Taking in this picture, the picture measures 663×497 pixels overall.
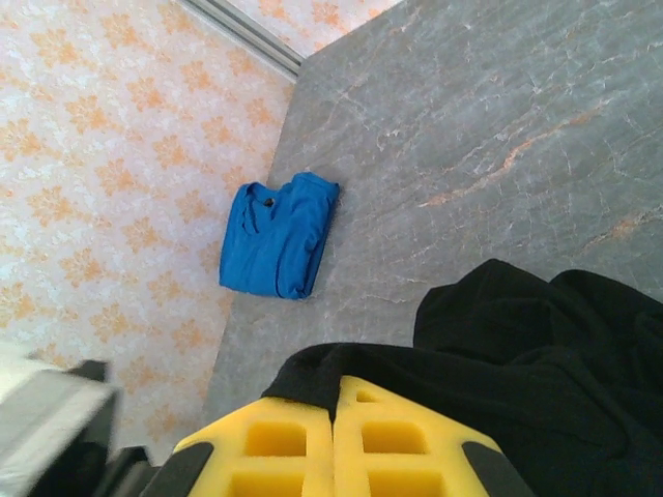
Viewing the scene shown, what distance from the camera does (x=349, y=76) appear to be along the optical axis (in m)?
0.607

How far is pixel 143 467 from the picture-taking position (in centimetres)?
16.4

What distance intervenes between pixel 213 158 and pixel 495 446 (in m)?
0.712

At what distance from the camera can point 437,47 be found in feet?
1.559

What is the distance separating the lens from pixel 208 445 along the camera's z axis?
6.3 cm

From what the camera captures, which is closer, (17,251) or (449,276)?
(449,276)

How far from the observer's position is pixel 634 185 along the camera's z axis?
10.84 inches

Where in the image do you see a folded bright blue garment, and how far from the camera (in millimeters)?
(278,236), 549 millimeters

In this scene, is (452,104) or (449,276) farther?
(452,104)

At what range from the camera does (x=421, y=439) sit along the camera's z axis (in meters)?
0.068

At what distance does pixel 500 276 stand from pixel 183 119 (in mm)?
586

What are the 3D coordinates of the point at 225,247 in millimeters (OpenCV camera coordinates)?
(-187, 5, 686)

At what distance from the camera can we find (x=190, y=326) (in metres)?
0.685

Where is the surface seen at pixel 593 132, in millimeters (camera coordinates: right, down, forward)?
(197, -87, 308)

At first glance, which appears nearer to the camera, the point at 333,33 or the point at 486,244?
the point at 486,244

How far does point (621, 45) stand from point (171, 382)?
2.357 feet

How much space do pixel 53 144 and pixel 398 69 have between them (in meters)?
0.485

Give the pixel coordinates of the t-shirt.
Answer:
[539, 352]

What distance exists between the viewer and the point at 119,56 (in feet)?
2.005
